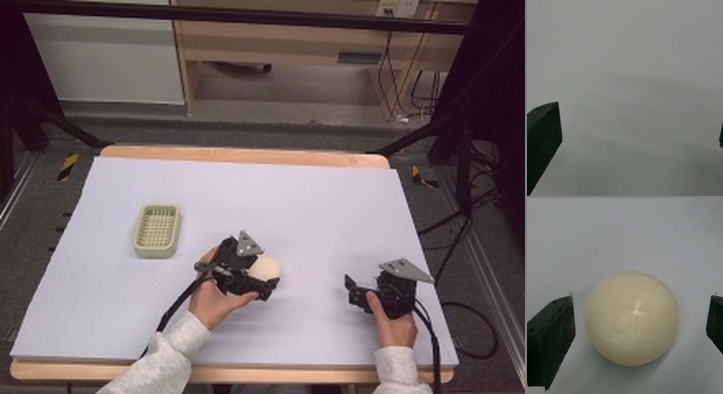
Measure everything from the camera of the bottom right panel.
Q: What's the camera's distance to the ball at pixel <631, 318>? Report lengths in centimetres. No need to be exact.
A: 11 cm
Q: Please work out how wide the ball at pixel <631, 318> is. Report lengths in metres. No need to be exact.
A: 0.06 m
